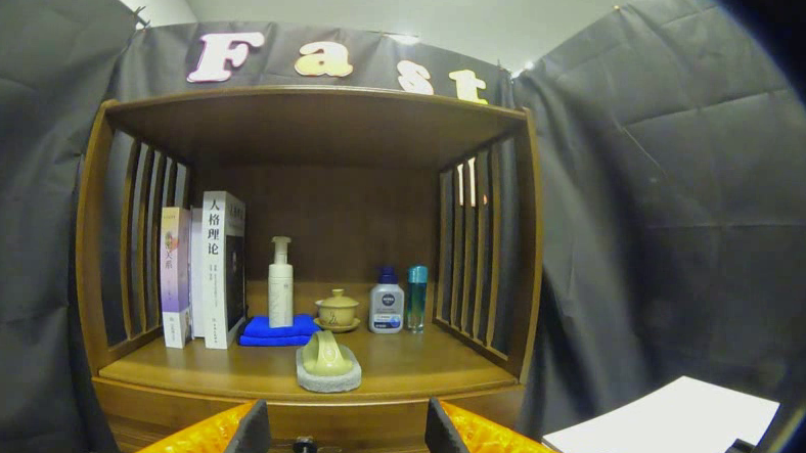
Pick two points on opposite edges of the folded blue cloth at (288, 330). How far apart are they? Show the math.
Physical size ≈ 12.1 cm
Edge pixels: (244, 330), (319, 330)
Size in pixels = 319 - 244 = 75 px
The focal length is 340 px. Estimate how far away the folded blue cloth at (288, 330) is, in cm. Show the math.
Depth = focal length * physical size / size in pixels = 340 * 12.1 / 75 = 54.9 cm
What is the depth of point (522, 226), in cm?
36.6
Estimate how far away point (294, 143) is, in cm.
50.4
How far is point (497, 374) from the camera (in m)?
0.388
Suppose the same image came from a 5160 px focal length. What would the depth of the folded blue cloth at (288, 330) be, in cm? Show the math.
Depth = focal length * physical size / size in pixels = 5160 * 12.1 / 75 = 832.5 cm
